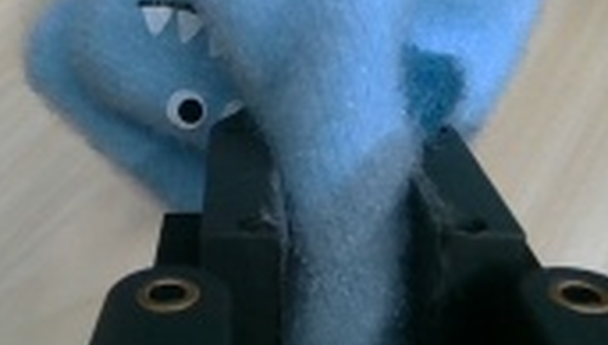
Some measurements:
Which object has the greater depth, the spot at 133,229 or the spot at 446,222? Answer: the spot at 133,229
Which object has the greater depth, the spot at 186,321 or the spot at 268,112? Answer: the spot at 268,112
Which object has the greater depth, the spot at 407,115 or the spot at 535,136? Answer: the spot at 535,136
